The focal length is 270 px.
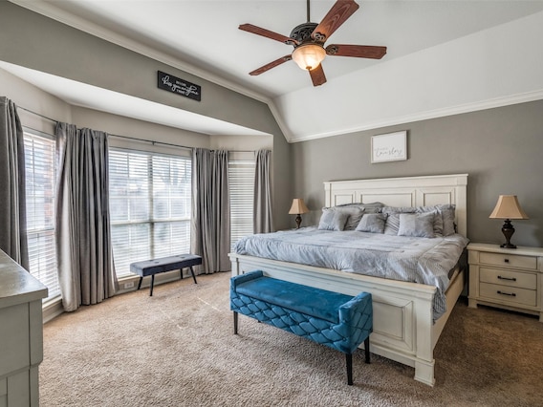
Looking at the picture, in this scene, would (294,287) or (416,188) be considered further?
(416,188)

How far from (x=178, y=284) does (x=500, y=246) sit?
4.26m

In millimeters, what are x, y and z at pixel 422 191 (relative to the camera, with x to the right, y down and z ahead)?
(2158, -171, 3802)

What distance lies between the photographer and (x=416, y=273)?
193 cm

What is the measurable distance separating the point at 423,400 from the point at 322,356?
731 millimetres

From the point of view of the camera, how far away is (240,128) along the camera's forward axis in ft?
14.5

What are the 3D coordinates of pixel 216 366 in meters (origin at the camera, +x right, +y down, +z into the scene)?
(-0.43, 1.28, 2.10)

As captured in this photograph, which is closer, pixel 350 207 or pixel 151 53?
pixel 151 53

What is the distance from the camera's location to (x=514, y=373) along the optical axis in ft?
6.37

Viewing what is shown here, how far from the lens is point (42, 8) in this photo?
2.36 metres

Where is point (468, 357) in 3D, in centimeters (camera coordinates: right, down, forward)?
(159, 124, 213)

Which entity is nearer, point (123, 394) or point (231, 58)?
point (123, 394)

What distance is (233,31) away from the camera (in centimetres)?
278

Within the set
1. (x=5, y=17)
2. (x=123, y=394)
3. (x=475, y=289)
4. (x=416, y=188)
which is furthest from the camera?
(x=416, y=188)

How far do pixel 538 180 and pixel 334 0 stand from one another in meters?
3.08

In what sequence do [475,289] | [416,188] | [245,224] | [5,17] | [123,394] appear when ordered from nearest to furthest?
[123,394]
[5,17]
[475,289]
[416,188]
[245,224]

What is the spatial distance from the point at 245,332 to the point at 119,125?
10.6 ft

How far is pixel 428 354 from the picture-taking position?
1.84 m

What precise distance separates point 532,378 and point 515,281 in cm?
129

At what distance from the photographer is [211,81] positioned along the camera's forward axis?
3798 mm

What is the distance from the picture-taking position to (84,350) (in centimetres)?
235

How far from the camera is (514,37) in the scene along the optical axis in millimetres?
2741

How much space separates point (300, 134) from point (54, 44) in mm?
3672
